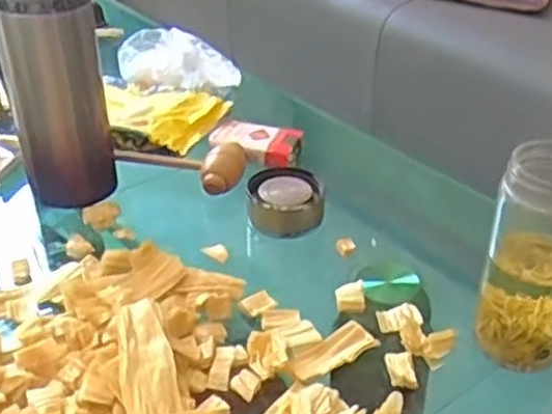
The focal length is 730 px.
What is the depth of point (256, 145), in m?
0.735
